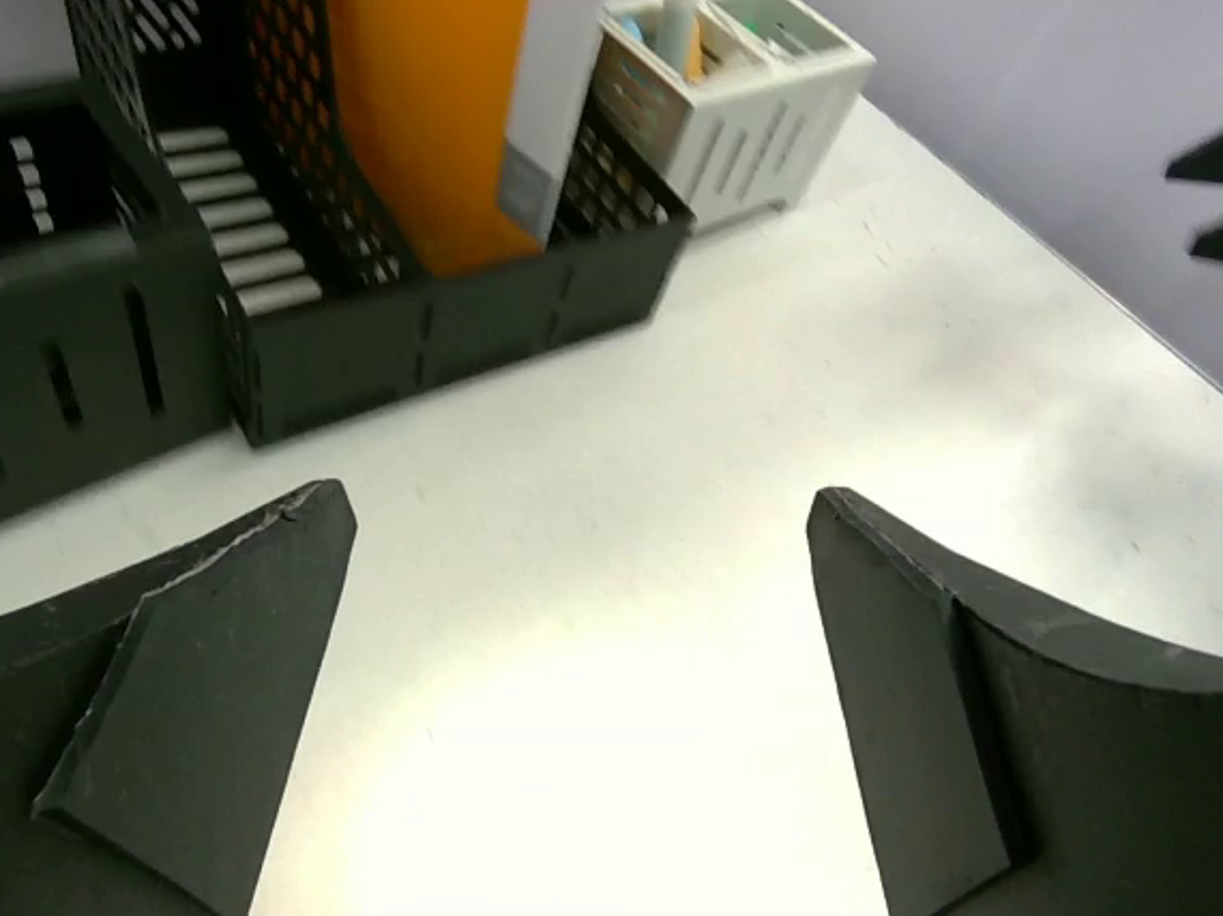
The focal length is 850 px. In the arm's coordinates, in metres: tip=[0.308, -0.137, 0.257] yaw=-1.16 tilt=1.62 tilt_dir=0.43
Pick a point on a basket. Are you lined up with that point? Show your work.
Basket: pixel (80, 367)
Going straight down, the gripper lands at: (428, 855)
Offset right in the picture ≈ -0.159 m
Offset up in the picture ≈ 0.129 m
Picture right, in the arm's axes = (cos(yaw), sin(yaw)) = (cos(-1.16), sin(-1.16)) = (0.399, -0.917)
Picture up, in the arm's axes = (-sin(yaw), cos(yaw)) = (0.917, 0.399)
Move = offset right * picture right + offset up * picture up = -0.159 * (0.399, -0.917) + 0.129 * (0.917, 0.399) = (0.055, 0.197) m
Target = tip + move = (0.308, -0.137) + (0.055, 0.197) = (0.363, 0.060) m
Length of the move = sqrt(0.055^2 + 0.197^2) = 0.205 m
Lined up (within 0.02 m)? 0.205 >= 0.02, so no
